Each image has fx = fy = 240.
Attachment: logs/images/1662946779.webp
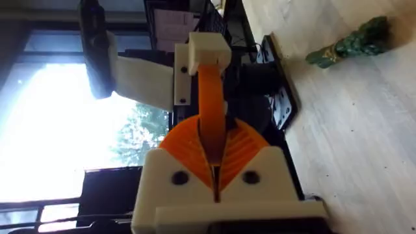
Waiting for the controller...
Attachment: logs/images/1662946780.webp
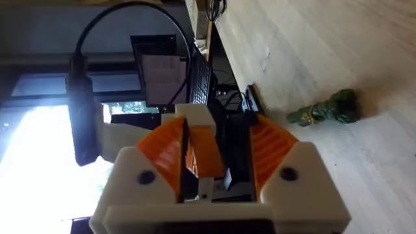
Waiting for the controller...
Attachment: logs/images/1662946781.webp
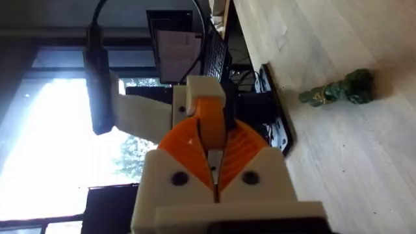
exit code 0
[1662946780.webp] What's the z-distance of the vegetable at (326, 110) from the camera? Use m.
Approximately 0.25 m.

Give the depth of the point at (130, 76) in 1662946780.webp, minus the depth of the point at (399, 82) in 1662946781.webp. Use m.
3.11 m.

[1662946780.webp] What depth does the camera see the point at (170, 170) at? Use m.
Approximately 0.12 m.

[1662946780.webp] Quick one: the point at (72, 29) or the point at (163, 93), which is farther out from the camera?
The point at (72, 29).

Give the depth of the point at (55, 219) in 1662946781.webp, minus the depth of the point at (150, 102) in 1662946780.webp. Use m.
0.86 m.

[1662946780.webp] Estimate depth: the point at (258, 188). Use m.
Approximately 0.12 m.

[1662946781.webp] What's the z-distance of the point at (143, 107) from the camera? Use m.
Approximately 0.34 m.

